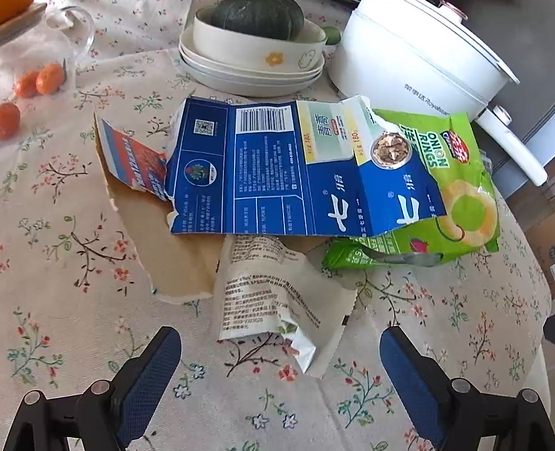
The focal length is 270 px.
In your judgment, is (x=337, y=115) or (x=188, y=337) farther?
(x=337, y=115)

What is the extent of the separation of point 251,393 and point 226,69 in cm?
27.5

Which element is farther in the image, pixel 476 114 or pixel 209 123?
pixel 476 114

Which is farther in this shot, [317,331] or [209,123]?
[209,123]

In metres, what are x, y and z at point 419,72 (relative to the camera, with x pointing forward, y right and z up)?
(0.240, 0.155, 0.176)

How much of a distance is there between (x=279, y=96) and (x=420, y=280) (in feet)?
0.81

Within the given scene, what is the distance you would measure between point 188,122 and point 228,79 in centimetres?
9.1

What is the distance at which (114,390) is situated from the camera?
6.1cm

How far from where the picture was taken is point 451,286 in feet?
0.72

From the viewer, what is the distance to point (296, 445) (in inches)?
4.79

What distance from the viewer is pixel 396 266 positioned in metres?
0.21

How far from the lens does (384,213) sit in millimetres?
171

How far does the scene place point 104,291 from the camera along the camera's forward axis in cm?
14.1

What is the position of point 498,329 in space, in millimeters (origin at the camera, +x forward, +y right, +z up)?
(211, 244, -106)

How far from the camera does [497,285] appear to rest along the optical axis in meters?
0.25

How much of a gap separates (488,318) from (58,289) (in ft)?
1.25

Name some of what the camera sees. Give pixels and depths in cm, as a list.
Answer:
- green snack bag [464, 195]: 19.6 cm
- white pot [415, 53]: 22.7 cm

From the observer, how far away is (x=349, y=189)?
18.5 centimetres
